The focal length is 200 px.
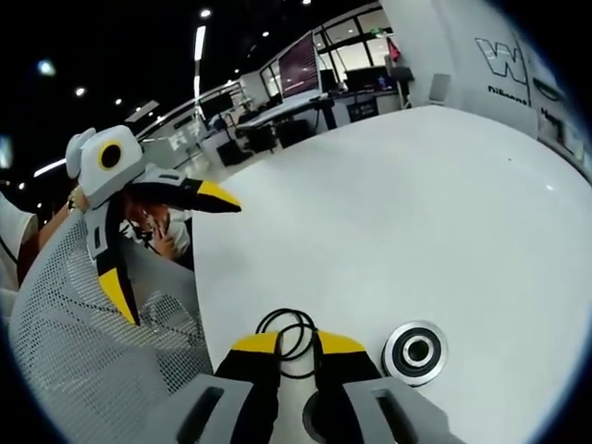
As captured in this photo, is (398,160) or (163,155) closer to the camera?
(398,160)

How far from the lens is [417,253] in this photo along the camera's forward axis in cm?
15.2

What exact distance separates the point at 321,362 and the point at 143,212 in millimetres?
238

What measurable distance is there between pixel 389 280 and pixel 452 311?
0.060m

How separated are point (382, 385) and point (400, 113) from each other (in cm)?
82.6

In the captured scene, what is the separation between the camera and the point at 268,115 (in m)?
0.494

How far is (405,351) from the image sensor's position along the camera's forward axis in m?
0.086

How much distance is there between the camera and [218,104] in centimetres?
256.2

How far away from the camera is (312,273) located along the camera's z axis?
6.88 inches

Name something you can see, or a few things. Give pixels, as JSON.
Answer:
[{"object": "long strip lamp", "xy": [199, 42]}]

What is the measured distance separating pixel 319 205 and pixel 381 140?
26.9 cm

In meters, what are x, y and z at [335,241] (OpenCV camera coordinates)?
(0.037, 0.006, 0.194)

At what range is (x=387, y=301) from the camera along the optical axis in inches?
5.21

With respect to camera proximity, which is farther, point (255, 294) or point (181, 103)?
point (181, 103)

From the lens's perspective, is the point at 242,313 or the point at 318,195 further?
the point at 318,195

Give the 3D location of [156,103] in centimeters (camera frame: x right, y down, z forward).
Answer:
(-323.3, -303.6, 278.3)

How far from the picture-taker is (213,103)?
251.5 centimetres

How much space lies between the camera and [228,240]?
255 millimetres
